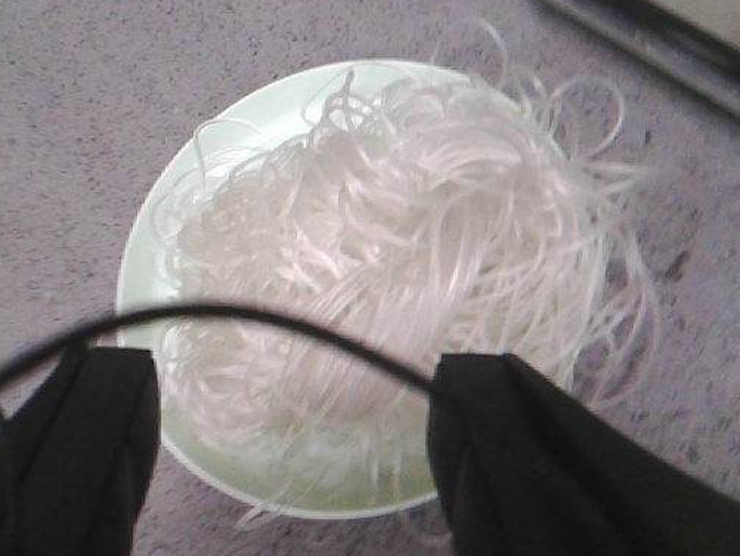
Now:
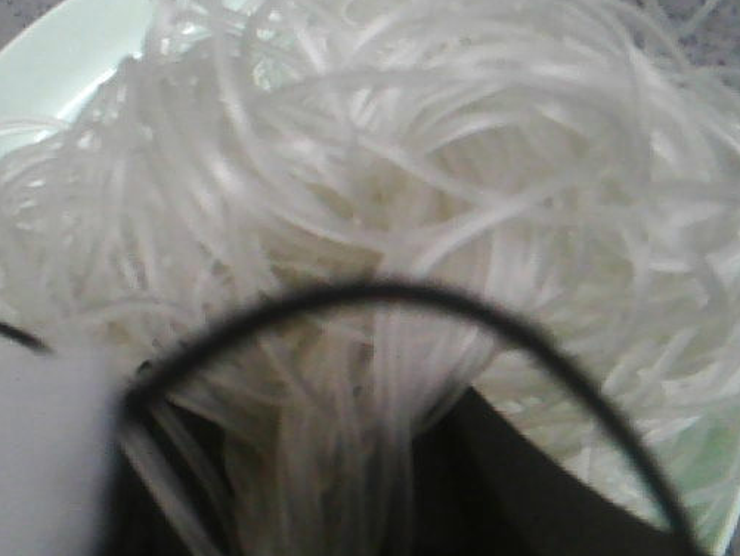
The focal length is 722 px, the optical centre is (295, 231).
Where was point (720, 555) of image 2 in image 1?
hidden
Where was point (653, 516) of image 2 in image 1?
hidden
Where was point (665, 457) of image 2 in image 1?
hidden
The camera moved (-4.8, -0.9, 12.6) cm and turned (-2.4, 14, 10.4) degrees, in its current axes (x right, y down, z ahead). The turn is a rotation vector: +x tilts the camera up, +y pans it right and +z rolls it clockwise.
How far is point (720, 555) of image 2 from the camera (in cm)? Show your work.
In image 1: hidden, so can't triangulate
Depth by eye ≈ 13.7 cm
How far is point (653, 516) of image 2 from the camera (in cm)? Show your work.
In image 1: hidden, so can't triangulate
Depth by eye ≈ 13.6 cm
